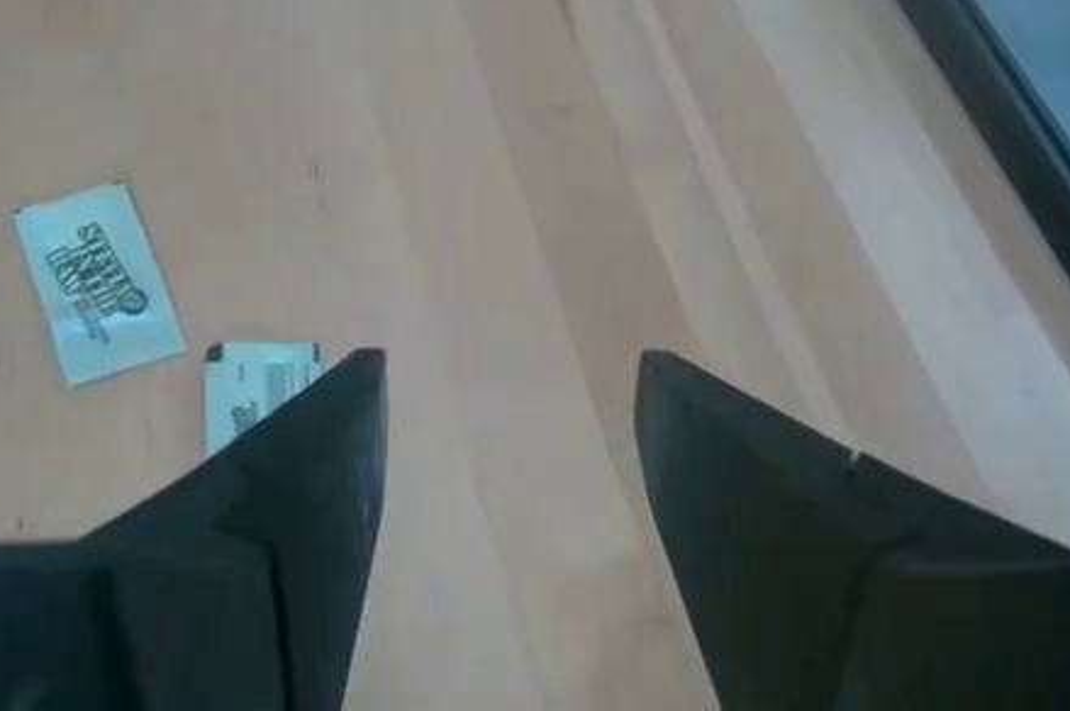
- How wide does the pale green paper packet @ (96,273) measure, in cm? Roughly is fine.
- Maybe 3 cm.
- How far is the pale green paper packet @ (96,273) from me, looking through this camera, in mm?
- About 244 mm from the camera.
